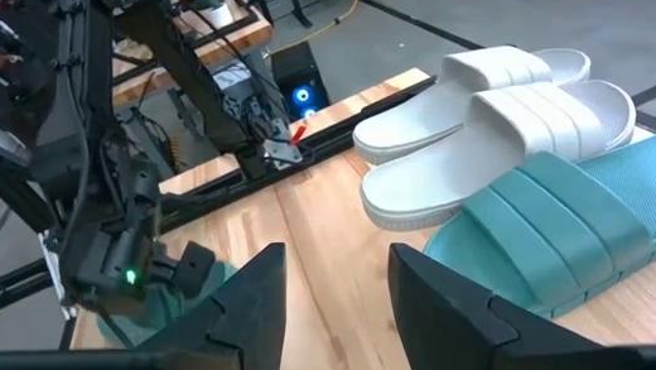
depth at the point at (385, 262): 54 cm
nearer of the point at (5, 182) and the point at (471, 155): The point at (471, 155)
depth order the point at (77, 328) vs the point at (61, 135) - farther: The point at (77, 328)
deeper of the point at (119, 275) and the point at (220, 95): The point at (220, 95)
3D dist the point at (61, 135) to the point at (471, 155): 36 cm
